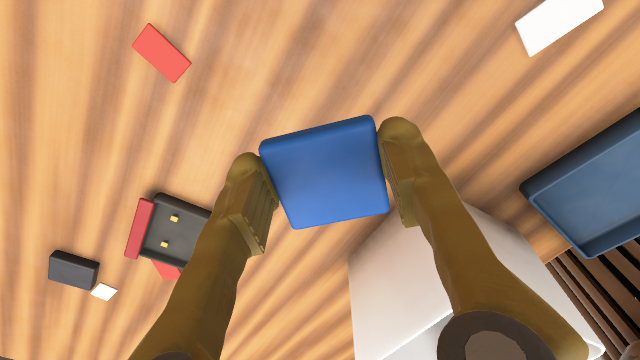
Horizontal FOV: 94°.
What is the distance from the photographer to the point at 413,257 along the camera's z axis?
28.0 cm

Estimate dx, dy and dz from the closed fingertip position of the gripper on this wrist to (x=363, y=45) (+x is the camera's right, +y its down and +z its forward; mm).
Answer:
(34, -104, 112)

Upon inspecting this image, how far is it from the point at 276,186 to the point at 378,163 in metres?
0.046

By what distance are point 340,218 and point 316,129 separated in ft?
0.152

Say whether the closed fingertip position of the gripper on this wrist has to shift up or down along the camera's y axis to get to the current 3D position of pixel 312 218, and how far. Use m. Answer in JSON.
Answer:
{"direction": "down", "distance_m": 0.025}

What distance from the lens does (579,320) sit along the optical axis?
0.856 feet

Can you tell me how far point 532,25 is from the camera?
0.235 metres

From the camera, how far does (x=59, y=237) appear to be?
382 mm

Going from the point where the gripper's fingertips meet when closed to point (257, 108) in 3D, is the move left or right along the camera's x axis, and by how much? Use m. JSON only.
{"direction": "left", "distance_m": 0.060}

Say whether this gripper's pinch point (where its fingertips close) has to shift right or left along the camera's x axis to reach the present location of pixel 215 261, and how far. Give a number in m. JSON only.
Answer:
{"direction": "left", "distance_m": 0.034}

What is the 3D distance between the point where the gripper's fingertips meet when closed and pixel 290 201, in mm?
23

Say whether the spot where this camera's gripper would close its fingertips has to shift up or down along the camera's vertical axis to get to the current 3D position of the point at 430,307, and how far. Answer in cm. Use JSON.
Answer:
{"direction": "down", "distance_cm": 10.7}

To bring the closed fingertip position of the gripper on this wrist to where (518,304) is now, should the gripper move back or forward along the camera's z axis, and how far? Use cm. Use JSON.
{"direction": "back", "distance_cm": 7.8}

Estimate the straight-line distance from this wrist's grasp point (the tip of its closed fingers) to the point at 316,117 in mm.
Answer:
158

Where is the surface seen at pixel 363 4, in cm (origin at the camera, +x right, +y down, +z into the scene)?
(3.3, -13.4, 23.0)

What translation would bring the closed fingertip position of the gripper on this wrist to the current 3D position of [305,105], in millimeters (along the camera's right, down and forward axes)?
(-15, -62, 142)

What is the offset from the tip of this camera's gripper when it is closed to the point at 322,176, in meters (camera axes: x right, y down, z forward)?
(-0.001, 0.005, -0.004)

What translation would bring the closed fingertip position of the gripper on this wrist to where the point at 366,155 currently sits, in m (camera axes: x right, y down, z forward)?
(0.017, -0.004, -0.010)

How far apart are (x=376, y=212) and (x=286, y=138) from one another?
55mm

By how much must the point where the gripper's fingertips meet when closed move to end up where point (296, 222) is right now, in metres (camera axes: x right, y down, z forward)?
(-0.014, 0.027, 0.012)
